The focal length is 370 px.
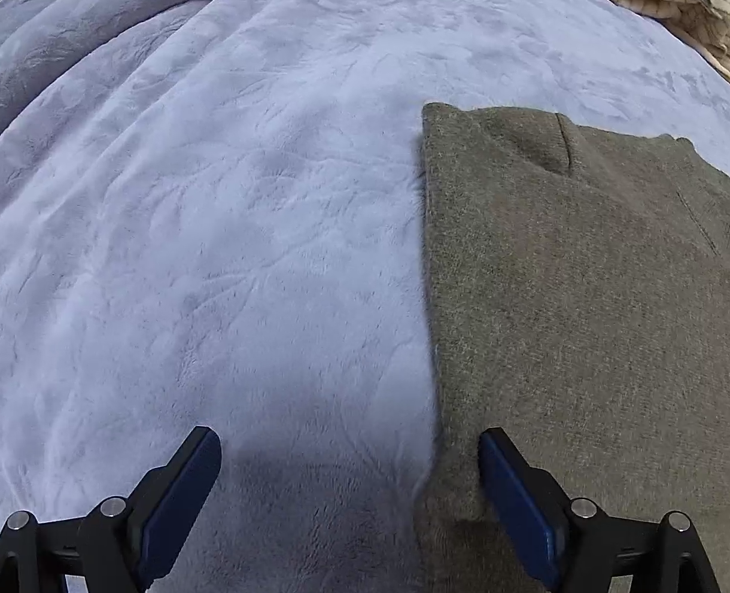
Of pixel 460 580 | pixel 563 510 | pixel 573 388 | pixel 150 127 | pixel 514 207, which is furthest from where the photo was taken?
pixel 150 127

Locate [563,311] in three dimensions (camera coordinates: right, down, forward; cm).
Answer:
(7.6, 0.4, 12.7)

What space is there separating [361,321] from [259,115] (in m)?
0.117

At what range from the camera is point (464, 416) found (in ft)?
0.377

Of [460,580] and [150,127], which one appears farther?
[150,127]

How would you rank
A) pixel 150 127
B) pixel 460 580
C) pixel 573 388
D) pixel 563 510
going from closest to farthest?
pixel 563 510 → pixel 460 580 → pixel 573 388 → pixel 150 127

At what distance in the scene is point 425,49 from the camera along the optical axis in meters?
0.181

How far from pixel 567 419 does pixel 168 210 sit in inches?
7.23

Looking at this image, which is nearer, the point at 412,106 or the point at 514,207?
the point at 514,207

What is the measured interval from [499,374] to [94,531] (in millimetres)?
128

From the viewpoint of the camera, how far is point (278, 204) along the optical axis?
14.9 centimetres

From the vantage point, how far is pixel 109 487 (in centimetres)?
10.8

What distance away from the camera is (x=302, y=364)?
12.7 centimetres

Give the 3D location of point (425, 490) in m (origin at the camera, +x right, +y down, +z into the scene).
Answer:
(0.021, 0.065, 0.112)

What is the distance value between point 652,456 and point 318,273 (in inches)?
6.14

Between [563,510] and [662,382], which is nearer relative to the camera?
[563,510]

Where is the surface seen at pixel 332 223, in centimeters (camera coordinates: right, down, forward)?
(-1.3, -2.9, 14.7)

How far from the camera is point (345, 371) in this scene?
0.415ft

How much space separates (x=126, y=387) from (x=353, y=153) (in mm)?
139

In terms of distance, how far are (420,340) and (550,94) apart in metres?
0.169

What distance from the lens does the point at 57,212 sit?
14.9 cm

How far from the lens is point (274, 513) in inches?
4.24

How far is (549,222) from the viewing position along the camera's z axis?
0.462 feet
